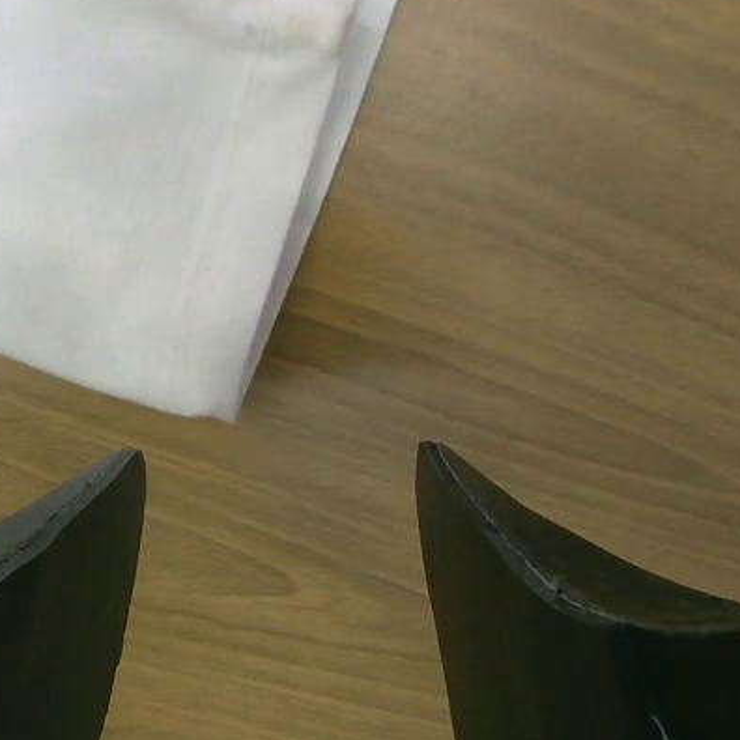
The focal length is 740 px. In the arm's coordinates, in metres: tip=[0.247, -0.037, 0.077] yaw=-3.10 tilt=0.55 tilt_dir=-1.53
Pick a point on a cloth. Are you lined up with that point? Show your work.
Cloth: at (49, 135)
Going straight down, the gripper lands at: (284, 377)
Gap right in the image ≈ -0.054 m
Gap up in the image ≈ 0.063 m
Image right, in the arm's axes = (cos(yaw), sin(yaw)) = (cos(-3.10), sin(-3.10)) = (-0.999, -0.042)
Image up, in the arm's axes = (-sin(yaw), cos(yaw)) = (0.042, -0.999)
Move = gap right × image right + gap up × image up = -0.054 × (-0.999, -0.042) + 0.063 × (0.042, -0.999) = (0.057, -0.061) m
New position = tip + move = (0.247, -0.037) + (0.057, -0.061) = (0.304, -0.098) m
Length of the move = √(0.057² + (-0.061)²) = 0.083 m
Lined up (within 0.02 m)? 0.083 ≥ 0.02, so no
